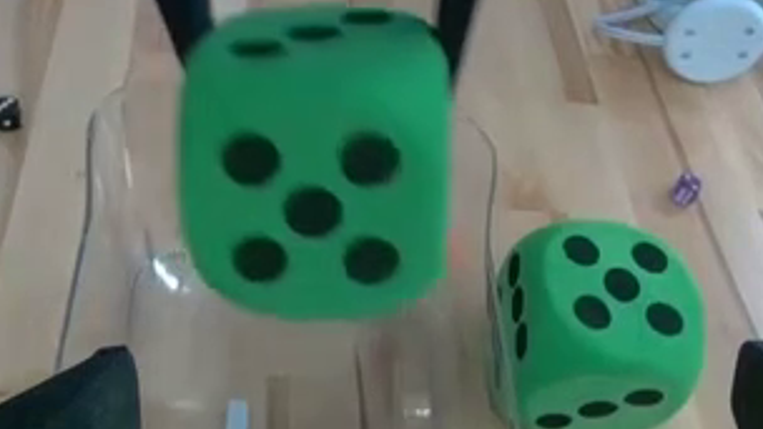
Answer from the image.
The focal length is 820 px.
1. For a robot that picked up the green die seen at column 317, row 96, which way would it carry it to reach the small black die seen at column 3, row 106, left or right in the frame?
Left
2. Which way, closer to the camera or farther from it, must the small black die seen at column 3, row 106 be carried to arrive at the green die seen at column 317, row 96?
Closer
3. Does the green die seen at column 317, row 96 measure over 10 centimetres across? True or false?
False
